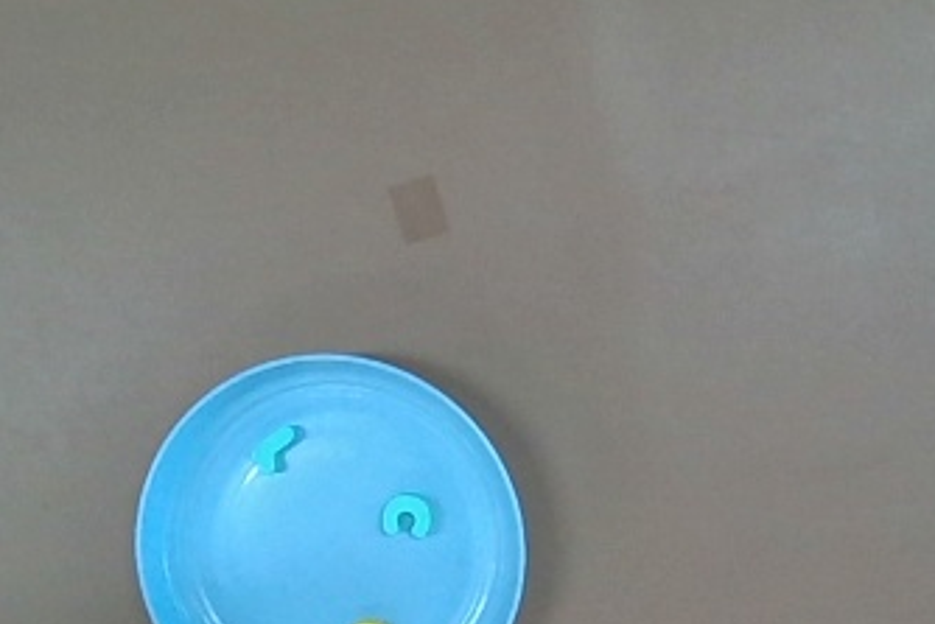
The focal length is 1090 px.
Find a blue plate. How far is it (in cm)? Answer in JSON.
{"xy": [197, 603], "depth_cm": 56.4}
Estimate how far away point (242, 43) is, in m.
0.537
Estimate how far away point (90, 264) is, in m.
0.555
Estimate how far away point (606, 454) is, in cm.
55.5
